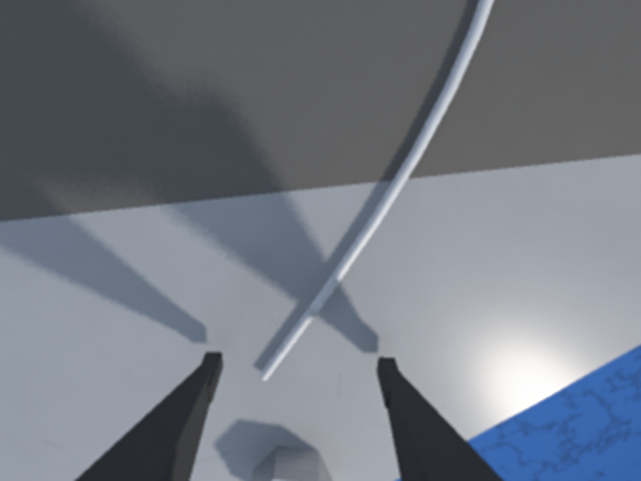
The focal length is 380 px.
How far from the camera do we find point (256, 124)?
14.7 centimetres

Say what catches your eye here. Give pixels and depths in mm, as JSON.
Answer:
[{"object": "nut", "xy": [292, 476], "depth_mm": 178}]

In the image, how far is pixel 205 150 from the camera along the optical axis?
14.9cm

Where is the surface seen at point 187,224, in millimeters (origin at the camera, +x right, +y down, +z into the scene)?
(-57, -6, 158)

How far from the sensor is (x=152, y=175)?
0.152 metres

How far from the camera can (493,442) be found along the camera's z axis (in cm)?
137.0

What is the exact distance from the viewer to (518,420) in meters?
1.342

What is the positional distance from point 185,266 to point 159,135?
55mm

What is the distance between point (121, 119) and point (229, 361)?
11.5 centimetres

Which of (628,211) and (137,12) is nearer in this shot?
(137,12)

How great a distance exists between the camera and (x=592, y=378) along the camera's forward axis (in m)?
1.291

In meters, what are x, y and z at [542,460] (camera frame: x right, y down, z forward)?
(0.823, 0.821, 1.398)

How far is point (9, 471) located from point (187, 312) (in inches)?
6.02

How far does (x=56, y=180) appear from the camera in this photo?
0.497ft

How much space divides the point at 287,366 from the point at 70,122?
0.454 ft

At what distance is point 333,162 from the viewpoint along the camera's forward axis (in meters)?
0.152

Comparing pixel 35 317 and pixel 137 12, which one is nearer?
pixel 137 12
